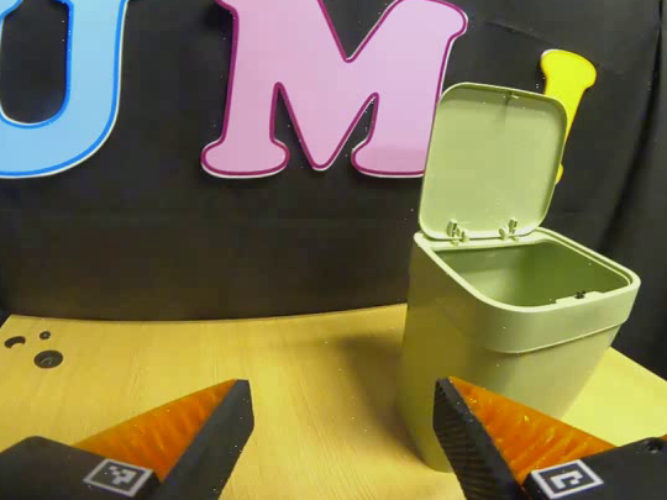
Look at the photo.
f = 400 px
- How far is the surface at x=40, y=277 from me, looking through this camera? Round it.
- 53cm
- Calculate the distance from the surface at x=29, y=101 to the surface at x=40, y=277. Round it.
- 33cm
- How far into the scene is the surface at x=30, y=173, counting from the camera? Round it.
- 40cm
- From where the camera stands, is the surface at x=131, y=278 or the surface at x=177, y=10 closer?
- the surface at x=177, y=10
- How far does the surface at x=655, y=116 lie from the point of view of this shot? Round it.
- 68cm
- Estimate the distance from the camera to the surface at x=29, y=101. Round it.
- 35cm
- What's the depth to the surface at x=378, y=482? Round it.
- 38cm
